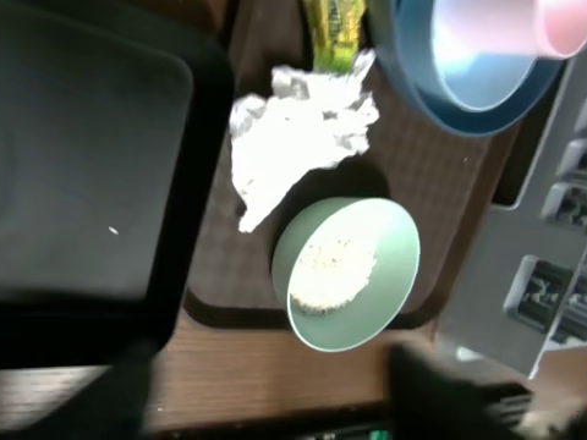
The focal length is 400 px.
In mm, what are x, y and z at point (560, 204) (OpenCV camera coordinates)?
(239, -14, 368)

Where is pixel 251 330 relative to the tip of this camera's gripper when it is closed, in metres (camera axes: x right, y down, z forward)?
(-0.026, 0.051, 0.210)

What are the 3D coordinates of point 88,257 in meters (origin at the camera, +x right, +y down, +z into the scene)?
(-0.122, 0.022, 0.228)

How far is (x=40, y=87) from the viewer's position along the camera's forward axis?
0.192 m

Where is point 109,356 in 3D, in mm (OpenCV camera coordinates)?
(-108, 80, 224)

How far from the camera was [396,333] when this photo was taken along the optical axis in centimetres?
41.1

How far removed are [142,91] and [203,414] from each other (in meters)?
0.247

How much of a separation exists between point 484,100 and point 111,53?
256 millimetres

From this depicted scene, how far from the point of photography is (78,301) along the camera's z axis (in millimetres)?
233

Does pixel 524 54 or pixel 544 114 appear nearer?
pixel 524 54

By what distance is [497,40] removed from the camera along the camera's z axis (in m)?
0.268

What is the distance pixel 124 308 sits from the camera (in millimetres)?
249

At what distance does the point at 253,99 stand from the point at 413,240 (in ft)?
0.531

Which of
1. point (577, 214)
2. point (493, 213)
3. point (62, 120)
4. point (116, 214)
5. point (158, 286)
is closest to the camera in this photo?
point (62, 120)

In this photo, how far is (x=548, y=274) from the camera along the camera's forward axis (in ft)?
1.224

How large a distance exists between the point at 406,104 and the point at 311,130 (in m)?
0.114

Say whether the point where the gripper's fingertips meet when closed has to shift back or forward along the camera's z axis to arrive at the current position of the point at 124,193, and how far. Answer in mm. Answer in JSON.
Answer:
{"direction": "forward", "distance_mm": 134}

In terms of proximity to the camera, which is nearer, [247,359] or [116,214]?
[116,214]

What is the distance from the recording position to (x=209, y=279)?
10.87 inches

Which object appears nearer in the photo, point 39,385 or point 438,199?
point 39,385

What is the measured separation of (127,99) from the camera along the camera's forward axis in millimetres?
215

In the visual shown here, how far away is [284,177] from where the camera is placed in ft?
0.868

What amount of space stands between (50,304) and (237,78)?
177 millimetres

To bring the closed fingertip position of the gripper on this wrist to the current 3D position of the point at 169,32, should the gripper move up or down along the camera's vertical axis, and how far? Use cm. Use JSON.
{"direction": "up", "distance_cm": 12.7}

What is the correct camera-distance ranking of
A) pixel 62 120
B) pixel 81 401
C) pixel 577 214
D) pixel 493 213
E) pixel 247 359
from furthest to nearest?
pixel 493 213, pixel 577 214, pixel 247 359, pixel 62 120, pixel 81 401

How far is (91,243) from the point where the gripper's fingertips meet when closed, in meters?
0.175

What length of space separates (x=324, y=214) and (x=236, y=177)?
0.213 feet
